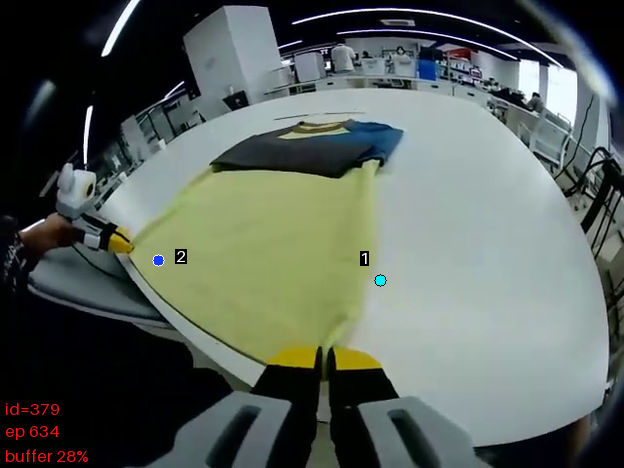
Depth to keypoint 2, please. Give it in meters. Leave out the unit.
0.205
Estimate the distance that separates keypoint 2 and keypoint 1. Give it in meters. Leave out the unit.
0.261
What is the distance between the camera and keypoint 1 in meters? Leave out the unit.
0.144
